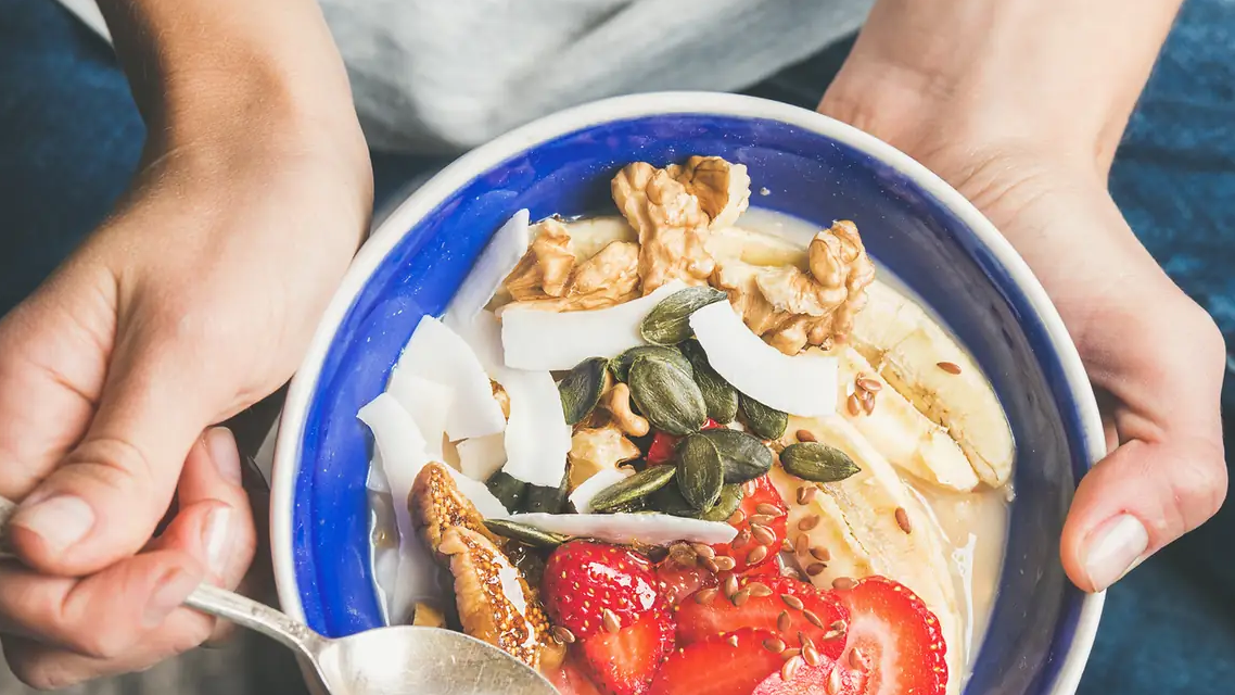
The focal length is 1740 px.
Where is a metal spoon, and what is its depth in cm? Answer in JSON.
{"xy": [352, 670], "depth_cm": 33.2}
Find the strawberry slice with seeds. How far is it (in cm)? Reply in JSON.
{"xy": [892, 674], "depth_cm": 33.9}
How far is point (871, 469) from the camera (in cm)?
35.9
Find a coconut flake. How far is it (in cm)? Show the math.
Pixel: (632, 528)
Endpoints: (506, 519), (736, 534)
Size in the image = √((736 − 506)² + (534 − 519)²) = 230 px
Actual size ≈ 4.6 cm
Distance = focal length × actual size ÷ size in the image = 1740 × 4.6 ÷ 230 = 34.8 cm
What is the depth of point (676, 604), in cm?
35.3
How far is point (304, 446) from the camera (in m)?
0.330
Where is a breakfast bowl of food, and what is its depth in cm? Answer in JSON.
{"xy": [698, 507], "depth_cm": 35.2}
